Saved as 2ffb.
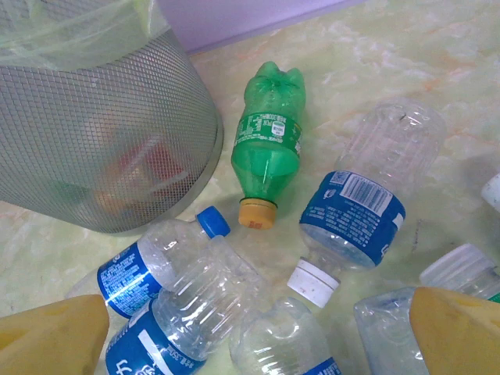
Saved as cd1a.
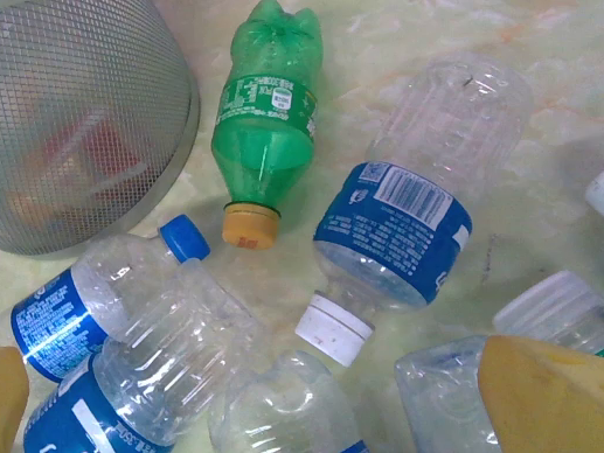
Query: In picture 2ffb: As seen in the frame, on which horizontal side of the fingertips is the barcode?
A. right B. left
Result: A.
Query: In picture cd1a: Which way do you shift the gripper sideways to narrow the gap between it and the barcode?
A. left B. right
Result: B.
